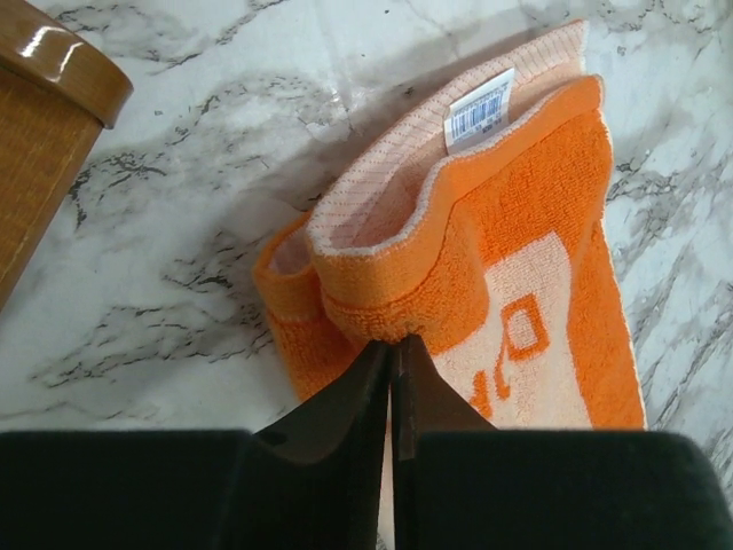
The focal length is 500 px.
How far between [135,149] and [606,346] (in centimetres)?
22.7

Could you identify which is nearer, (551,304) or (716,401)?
(551,304)

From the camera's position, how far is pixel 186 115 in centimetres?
14.8

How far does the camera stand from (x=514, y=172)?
189mm

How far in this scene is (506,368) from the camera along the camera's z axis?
204mm

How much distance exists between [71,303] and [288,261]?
0.194ft

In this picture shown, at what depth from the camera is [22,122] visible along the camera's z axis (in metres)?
0.111

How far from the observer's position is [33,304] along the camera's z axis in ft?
0.452

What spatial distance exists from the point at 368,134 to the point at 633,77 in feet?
0.564

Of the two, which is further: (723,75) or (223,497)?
(723,75)

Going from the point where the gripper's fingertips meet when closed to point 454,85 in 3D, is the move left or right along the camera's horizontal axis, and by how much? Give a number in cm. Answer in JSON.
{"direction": "right", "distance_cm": 2.3}

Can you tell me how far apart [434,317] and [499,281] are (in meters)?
0.060

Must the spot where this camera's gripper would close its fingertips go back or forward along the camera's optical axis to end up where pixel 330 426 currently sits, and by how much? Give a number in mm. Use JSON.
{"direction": "back", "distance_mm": 69}

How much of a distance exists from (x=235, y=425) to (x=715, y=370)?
40.3 centimetres

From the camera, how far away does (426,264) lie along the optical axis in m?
0.144

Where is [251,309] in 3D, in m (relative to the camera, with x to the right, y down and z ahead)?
(-0.037, 0.012, 0.168)

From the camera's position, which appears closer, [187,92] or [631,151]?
[187,92]

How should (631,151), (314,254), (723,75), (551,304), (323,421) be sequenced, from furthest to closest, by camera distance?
(723,75)
(631,151)
(551,304)
(314,254)
(323,421)

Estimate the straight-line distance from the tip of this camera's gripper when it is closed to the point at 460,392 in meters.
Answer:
0.044

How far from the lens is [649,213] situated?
0.288 metres

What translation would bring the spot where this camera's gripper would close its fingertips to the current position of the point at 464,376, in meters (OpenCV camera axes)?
(0.028, 0.017, 0.029)

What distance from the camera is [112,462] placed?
0.112 feet

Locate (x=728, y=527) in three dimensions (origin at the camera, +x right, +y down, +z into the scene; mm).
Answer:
(22, 16, 28)

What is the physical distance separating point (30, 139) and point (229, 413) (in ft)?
0.324

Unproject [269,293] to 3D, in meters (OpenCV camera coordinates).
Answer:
(-0.028, 0.006, 0.151)

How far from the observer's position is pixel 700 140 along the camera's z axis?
30.5cm

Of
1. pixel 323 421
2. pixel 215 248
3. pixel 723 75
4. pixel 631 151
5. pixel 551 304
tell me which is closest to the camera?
pixel 323 421
